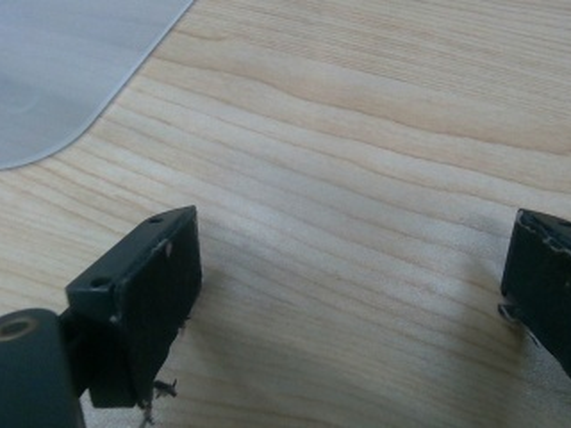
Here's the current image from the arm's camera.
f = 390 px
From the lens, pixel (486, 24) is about 0.169 metres away.
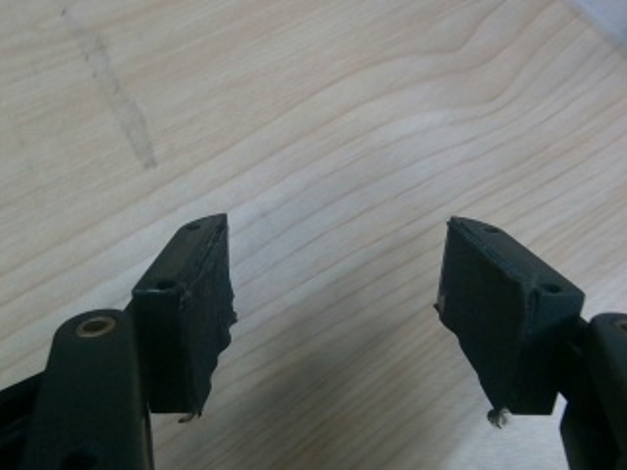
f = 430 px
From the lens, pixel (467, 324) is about 0.092 metres away.
